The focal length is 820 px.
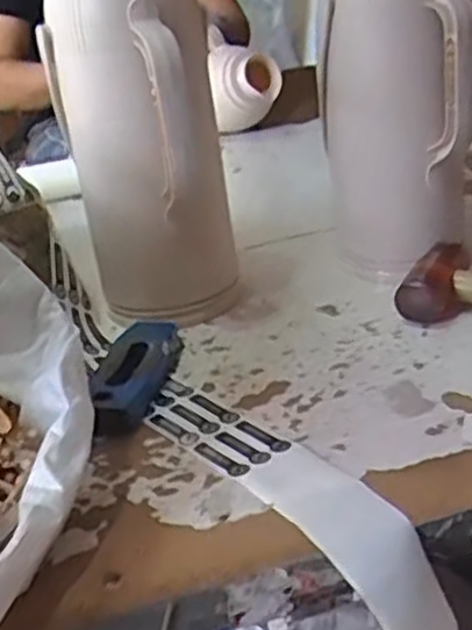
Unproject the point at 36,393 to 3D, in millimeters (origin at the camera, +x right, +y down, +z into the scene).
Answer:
(-131, 52, 550)

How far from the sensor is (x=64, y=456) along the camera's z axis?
1.654 ft

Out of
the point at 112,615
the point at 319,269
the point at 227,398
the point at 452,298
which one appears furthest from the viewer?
the point at 319,269

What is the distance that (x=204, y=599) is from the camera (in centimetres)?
48.7

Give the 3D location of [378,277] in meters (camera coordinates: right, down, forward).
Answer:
(0.144, -0.038, 0.820)

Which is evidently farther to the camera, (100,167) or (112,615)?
(100,167)

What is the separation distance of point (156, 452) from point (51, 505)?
12.5 centimetres

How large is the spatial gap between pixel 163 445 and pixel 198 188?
0.233 meters

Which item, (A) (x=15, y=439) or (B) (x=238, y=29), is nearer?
(A) (x=15, y=439)

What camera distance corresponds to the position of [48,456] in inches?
19.78

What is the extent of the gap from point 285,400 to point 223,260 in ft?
0.664

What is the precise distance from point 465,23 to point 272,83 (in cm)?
68.9

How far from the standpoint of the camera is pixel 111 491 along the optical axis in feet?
1.843

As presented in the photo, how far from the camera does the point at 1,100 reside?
1.688 meters

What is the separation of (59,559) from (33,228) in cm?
35.8

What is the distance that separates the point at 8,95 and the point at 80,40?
3.433ft

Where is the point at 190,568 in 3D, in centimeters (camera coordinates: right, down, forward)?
(-2.7, 15.3, 49.0)

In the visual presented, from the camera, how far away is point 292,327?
0.757 metres

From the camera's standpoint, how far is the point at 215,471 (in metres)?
0.566

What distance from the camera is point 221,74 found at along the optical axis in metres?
1.338

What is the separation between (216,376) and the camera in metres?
0.690

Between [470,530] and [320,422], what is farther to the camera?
[320,422]

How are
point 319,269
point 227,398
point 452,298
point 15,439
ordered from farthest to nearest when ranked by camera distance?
point 319,269
point 452,298
point 227,398
point 15,439
